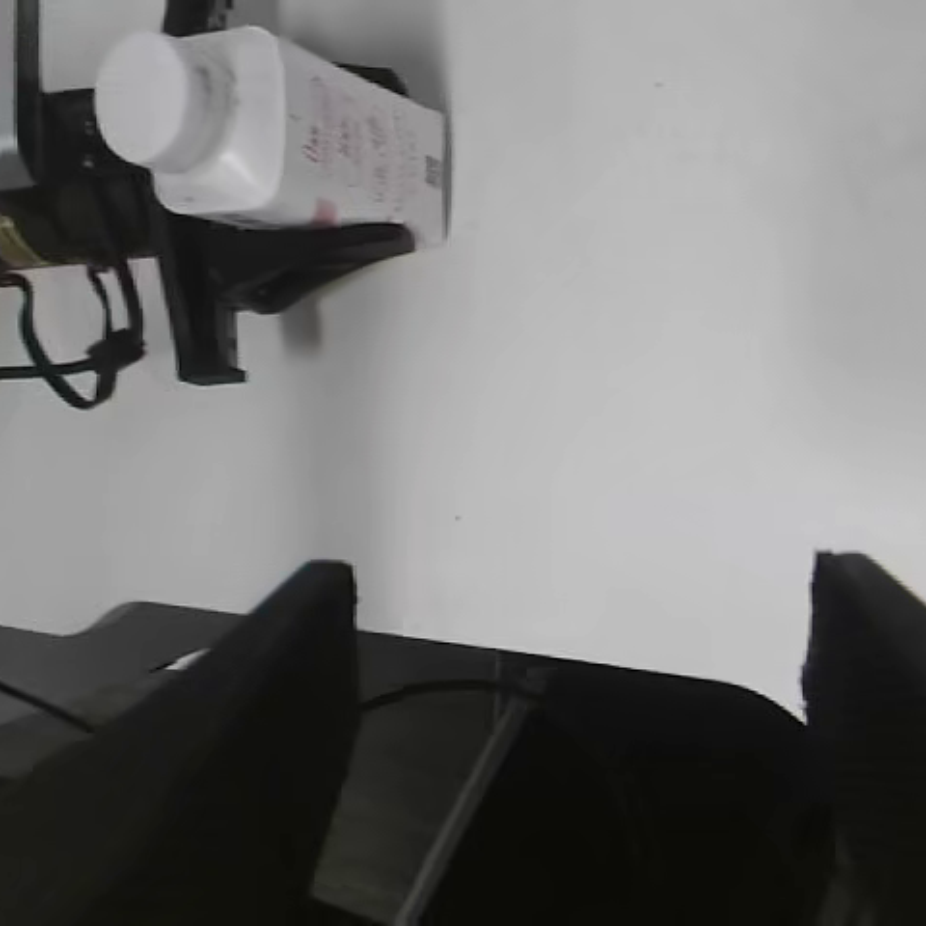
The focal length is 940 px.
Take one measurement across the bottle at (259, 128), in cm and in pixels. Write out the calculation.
True size ≈ 13.2 cm
Edge pixels: (96, 110), (445, 149)
Apparent size = √((445 − 96)² + (149 − 110)²) = 351 px
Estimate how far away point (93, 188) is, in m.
0.35
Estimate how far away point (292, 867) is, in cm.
9.9
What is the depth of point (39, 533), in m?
0.50
